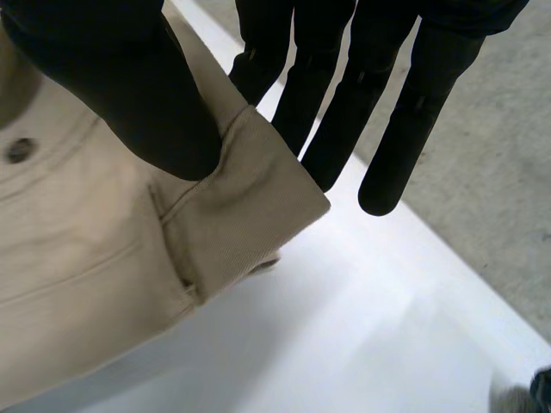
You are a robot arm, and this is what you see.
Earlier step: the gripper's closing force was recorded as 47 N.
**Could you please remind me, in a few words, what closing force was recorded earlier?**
It was 47 N.

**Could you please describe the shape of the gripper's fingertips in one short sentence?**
The fingertips are rounded.

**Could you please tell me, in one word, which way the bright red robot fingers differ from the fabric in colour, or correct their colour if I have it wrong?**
Black

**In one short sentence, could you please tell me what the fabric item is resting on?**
The fabric item is resting on a white surface.

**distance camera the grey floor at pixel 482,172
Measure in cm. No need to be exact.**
49

